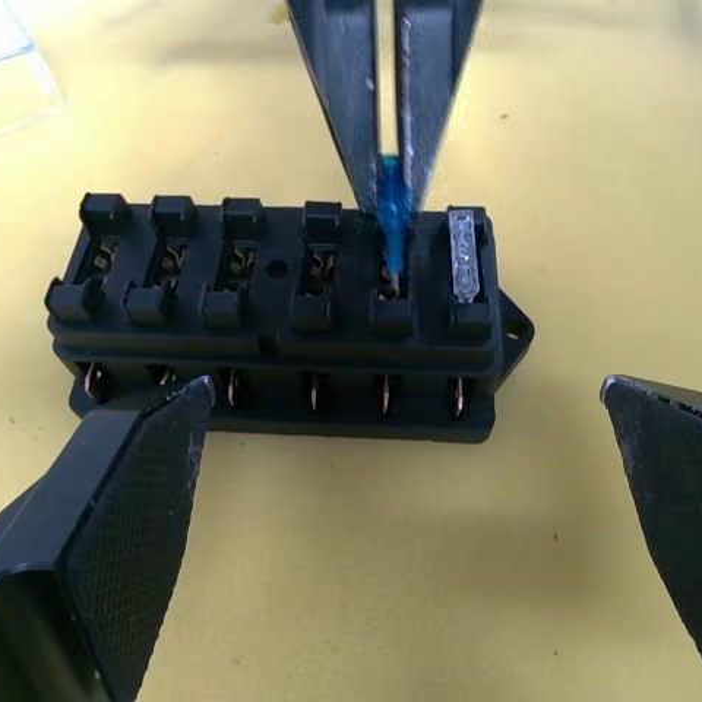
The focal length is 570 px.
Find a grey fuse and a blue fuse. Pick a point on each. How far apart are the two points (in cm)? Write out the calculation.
Grey fuse: pixel (467, 253), depth ≈ 10.8 cm
Blue fuse: pixel (389, 220), depth ≈ 10.6 cm
Gap in the image plane ≈ 1.6 cm
Depth gap = 10.8 - 10.6 = 0.2 cm
Straight-line distance = sqrt(gap in the image plane^2 + depth gap^2) = sqrt(1.6^2 + 0.2^2) = 1.6 cm
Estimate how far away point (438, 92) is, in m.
0.091
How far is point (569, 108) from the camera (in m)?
0.173
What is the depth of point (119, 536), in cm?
6.6
